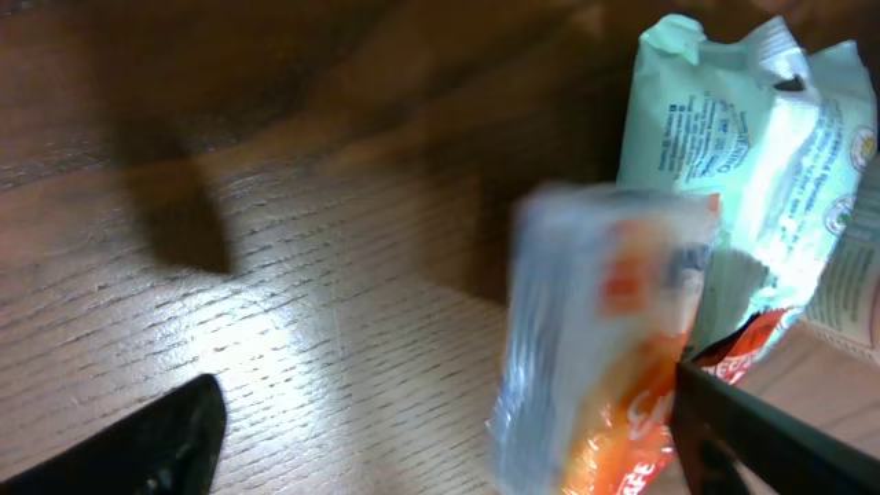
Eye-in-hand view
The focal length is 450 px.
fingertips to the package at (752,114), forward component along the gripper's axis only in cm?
About 5.0 cm.

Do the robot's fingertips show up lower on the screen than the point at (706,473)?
No.

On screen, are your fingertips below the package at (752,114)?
Yes.

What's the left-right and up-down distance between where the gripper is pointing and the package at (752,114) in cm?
Right 8.4 cm, up 5.4 cm.

